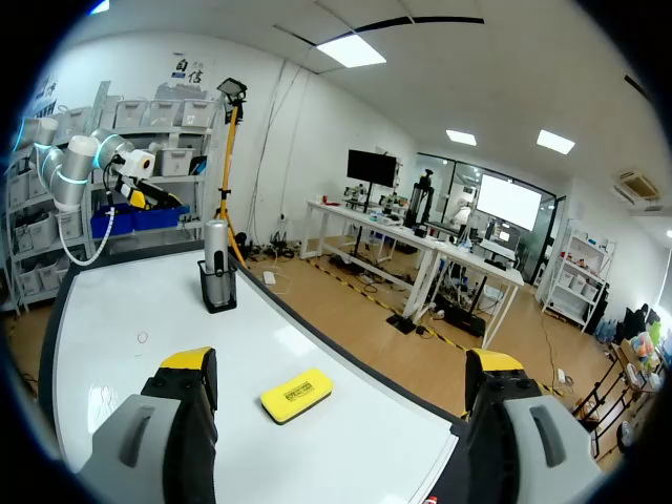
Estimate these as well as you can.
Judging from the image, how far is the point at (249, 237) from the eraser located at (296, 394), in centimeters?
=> I get 274.2 cm.
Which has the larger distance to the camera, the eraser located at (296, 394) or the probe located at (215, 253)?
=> The probe is further.
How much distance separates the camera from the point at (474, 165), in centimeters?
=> 458.3 cm from the camera.
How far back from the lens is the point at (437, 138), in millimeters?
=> Estimated at 4361 mm.
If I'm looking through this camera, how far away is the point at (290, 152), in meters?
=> Its depth is about 2.721 m.
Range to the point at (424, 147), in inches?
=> About 205.3 in from the camera.
